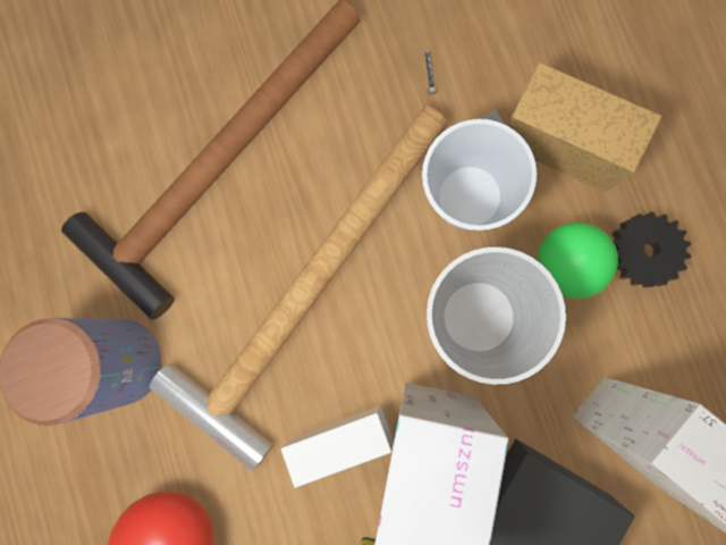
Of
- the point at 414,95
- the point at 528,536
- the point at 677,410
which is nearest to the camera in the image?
the point at 677,410

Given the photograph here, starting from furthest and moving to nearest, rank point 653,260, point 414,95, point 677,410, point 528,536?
point 414,95 → point 653,260 → point 528,536 → point 677,410

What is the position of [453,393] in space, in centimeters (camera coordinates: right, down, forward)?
(7.3, 9.8, 48.6)

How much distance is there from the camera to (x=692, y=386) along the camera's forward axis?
480 mm

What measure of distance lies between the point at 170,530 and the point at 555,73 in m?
0.439

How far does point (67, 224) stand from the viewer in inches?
20.08

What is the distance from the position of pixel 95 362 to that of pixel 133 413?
12.1 centimetres

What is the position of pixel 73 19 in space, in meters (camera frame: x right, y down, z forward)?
(-0.267, -0.233, 0.555)

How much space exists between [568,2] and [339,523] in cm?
48.0

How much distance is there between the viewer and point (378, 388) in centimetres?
50.2

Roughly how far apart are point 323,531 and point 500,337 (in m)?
0.216

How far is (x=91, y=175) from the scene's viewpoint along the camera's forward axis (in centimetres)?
54.0

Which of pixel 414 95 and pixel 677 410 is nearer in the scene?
pixel 677 410

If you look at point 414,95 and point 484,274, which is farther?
point 414,95

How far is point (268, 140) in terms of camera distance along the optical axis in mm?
529

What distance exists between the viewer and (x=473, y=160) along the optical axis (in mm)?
494

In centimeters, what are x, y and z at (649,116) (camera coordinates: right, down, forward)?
(20.6, -11.2, 43.3)

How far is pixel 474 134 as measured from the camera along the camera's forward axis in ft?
1.474

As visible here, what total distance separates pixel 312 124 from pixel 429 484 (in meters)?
0.329

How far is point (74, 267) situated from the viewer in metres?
0.534

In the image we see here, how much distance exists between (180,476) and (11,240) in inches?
10.25

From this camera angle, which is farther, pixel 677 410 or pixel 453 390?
pixel 453 390

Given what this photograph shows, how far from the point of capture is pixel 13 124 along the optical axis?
551 mm
